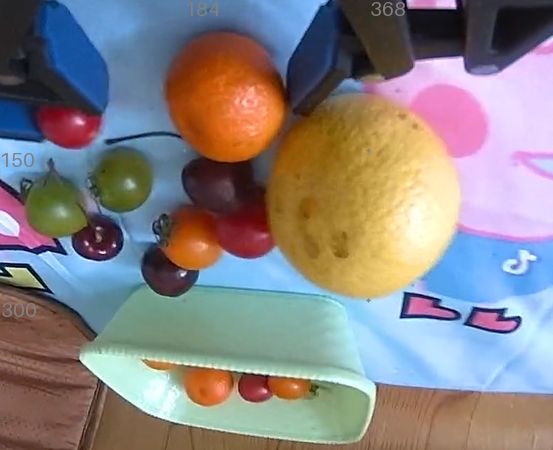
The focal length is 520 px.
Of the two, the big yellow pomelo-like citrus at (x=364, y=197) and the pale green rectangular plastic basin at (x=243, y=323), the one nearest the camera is the big yellow pomelo-like citrus.
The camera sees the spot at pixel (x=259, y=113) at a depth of 5.9 in.
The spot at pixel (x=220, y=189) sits 7.6 in from the camera.
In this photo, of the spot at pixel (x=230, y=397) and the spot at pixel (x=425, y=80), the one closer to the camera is the spot at pixel (x=425, y=80).
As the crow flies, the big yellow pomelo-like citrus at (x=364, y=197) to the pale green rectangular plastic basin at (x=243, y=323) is 5.8 in.
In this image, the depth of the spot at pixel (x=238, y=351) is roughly 10.0 in.
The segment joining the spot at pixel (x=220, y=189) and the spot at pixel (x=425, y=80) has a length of 3.3 in.
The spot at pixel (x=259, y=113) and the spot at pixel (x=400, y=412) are 13.6 in apart.
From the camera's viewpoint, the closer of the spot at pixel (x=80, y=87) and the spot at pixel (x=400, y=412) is the spot at pixel (x=80, y=87).
